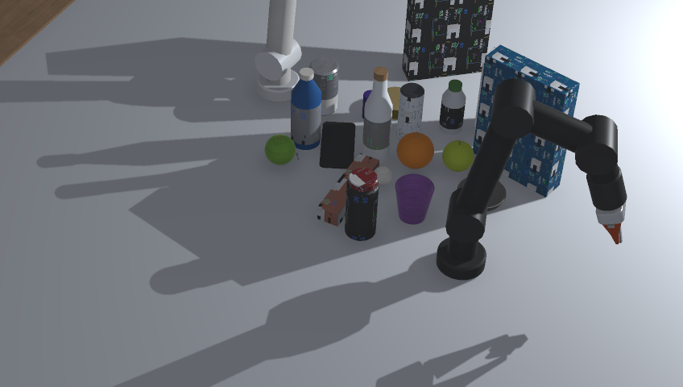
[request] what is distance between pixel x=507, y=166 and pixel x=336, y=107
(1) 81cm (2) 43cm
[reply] 2
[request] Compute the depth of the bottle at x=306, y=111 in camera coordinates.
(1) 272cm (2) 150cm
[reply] 1
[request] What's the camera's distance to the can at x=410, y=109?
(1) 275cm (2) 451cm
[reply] 1
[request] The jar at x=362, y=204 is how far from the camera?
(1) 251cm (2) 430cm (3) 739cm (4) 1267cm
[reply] 1
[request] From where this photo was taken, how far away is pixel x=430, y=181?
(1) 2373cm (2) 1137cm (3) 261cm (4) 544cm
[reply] 3
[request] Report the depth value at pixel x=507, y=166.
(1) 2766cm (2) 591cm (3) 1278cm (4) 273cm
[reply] 4
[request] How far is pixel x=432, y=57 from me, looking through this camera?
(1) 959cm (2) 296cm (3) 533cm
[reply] 2
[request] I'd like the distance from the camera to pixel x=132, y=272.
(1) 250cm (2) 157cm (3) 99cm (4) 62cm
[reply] 1
